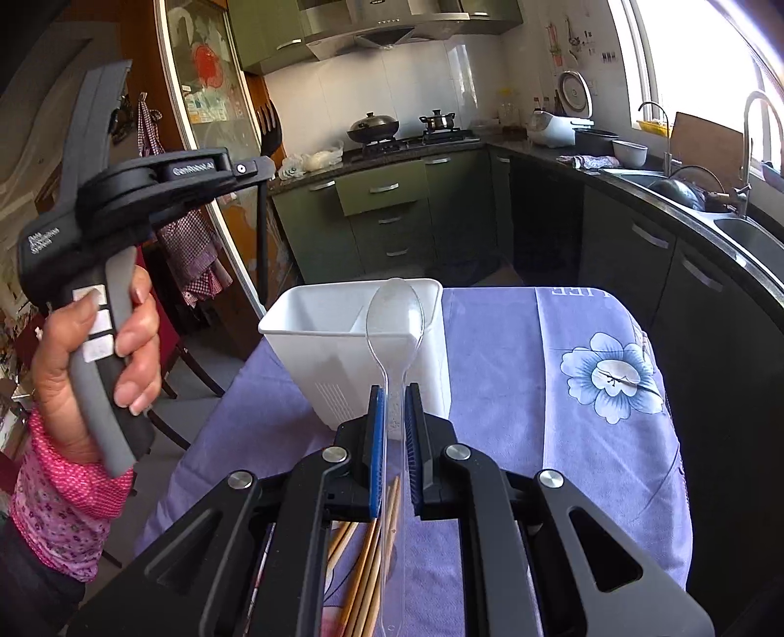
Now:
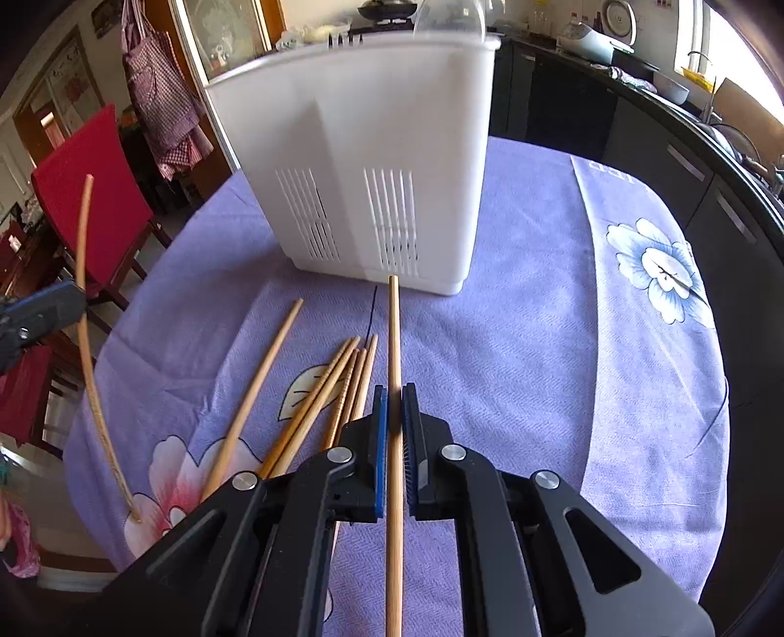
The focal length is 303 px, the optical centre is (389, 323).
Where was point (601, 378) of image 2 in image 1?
hidden
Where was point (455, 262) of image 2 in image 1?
hidden
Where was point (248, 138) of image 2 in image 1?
[295, 363]
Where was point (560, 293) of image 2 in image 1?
[516, 426]
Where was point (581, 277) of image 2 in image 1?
[534, 409]
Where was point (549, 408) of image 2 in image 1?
hidden
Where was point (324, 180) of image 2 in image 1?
[347, 390]
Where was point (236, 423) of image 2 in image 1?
hidden
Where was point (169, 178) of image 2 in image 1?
[193, 305]
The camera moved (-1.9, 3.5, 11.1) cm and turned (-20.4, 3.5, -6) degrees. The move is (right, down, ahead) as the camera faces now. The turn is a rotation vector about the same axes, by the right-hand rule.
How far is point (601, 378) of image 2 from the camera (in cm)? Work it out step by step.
Match in image 1: hidden, so can't triangulate
Depth by eye ≈ 15.6 cm
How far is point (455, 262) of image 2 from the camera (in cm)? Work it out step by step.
Match in image 1: hidden, so can't triangulate
Depth by eye ≈ 16.7 cm
